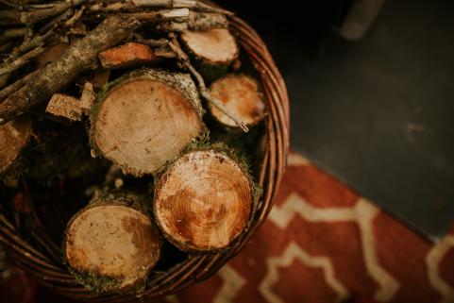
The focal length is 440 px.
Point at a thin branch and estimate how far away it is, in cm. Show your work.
Location: (202, 82)
Opposite edges: (169, 35), (244, 131)
Apparent span = √((244 − 169)² + (131 − 35)²) = 122 px
Actual span ≈ 13.4 cm
Depth = focal length × actual span ÷ apparent span = 440 × 13.4 ÷ 122 = 48.3 cm
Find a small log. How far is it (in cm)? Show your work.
Location: (146, 120)
Opposite edges: (97, 153), (195, 88)
Apparent span = √((195 − 97)² + (153 − 88)²) = 118 px
Actual span ≈ 11.7 cm
Depth = focal length × actual span ÷ apparent span = 440 × 11.7 ÷ 118 = 43.6 cm
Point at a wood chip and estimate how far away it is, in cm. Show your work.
Location: (65, 107)
Opposite edges: (49, 101), (81, 112)
Apparent span = √((81 − 49)² + (112 − 101)²) = 34 px
Actual span ≈ 3.6 cm
Depth = focal length × actual span ÷ apparent span = 440 × 3.6 ÷ 34 = 46.6 cm
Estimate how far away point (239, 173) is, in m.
0.433
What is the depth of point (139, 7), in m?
0.482
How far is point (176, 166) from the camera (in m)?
0.428
